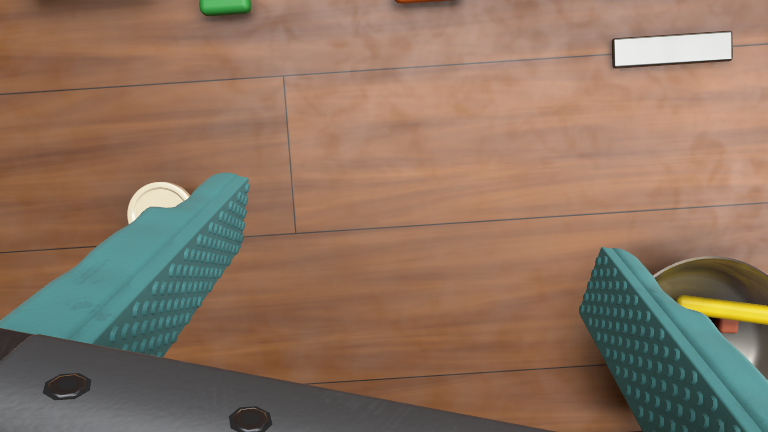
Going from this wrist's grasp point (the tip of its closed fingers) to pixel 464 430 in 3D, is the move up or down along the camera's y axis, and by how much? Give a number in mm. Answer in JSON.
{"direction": "down", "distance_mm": 16}

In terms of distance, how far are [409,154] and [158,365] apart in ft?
1.763

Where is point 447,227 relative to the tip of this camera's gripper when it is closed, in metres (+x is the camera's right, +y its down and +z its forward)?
(0.055, 0.002, 0.422)

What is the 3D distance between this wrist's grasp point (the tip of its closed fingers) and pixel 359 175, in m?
0.422

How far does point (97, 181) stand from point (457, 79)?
0.381 meters

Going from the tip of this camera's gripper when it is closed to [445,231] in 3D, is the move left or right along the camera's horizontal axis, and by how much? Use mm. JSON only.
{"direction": "right", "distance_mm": 53}

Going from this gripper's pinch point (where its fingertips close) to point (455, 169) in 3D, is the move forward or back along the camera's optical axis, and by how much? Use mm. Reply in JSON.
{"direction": "forward", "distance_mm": 417}

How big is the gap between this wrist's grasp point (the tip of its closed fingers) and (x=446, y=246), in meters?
0.428

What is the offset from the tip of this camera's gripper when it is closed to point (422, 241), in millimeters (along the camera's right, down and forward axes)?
(29, 17, 423)

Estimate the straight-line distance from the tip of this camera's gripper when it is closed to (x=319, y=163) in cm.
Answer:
42.8

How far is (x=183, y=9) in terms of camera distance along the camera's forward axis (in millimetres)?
587

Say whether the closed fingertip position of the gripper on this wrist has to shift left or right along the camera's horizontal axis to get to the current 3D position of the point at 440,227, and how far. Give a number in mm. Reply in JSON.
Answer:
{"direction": "right", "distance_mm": 47}

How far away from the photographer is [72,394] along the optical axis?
0.065m

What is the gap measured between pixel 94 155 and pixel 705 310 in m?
0.631

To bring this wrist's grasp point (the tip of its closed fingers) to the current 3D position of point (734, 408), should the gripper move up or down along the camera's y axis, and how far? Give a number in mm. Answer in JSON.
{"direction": "down", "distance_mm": 26}

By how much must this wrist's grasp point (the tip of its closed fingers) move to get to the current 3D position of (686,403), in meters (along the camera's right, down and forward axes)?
(0.052, 0.029, -0.063)

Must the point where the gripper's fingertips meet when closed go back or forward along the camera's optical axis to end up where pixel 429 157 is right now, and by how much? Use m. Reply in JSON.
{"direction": "forward", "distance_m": 0.416}

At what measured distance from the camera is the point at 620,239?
609 mm

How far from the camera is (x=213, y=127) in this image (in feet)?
1.960

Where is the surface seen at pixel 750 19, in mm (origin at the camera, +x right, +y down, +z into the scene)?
(367, -197, 590)
